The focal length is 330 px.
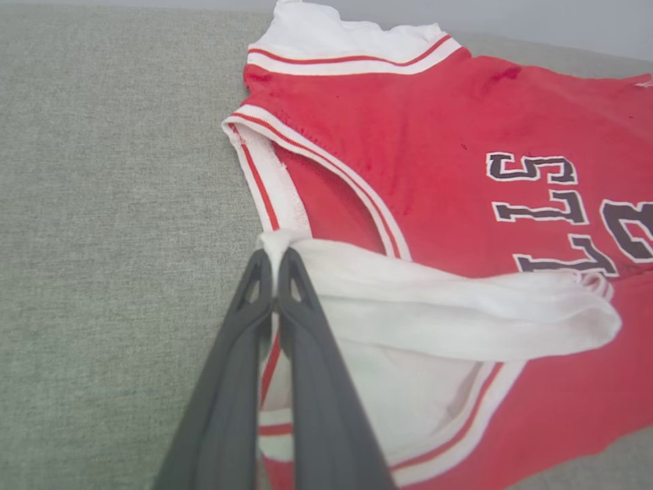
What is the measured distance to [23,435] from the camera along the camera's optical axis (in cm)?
10.7

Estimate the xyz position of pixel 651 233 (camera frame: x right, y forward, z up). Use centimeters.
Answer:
(20.7, 22.6, 0.8)

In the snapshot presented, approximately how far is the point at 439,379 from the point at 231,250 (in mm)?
105

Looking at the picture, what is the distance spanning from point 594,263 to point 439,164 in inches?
4.03

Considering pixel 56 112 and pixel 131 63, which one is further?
pixel 131 63

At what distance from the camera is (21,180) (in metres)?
0.15

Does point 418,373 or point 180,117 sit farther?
point 180,117

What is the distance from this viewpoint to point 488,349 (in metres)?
0.15

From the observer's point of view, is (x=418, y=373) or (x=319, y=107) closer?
(x=418, y=373)

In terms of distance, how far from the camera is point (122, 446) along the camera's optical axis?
0.376 feet

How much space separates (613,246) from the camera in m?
0.21

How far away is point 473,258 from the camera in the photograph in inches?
7.24

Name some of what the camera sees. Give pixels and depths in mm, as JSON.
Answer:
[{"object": "bunched white sleeve", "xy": [432, 305], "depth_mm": 142}]

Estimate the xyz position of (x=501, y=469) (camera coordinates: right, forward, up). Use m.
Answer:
(0.068, 0.137, -0.087)

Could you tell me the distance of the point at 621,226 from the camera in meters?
0.22

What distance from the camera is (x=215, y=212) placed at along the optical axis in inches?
6.45

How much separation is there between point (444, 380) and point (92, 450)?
13.6cm

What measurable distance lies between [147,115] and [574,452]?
0.27 metres
